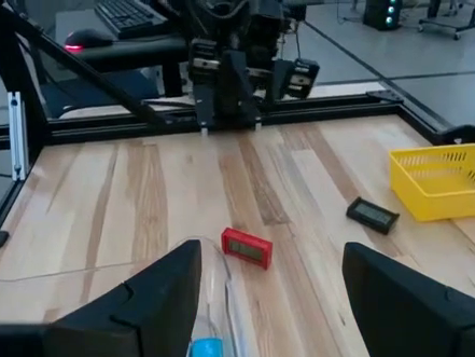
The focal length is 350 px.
Prompt: Distance the end effector must still advance to come level with the red plug-in charger block? I need it in cm. Roughly is fine. Format: JSON
Response: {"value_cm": 28}

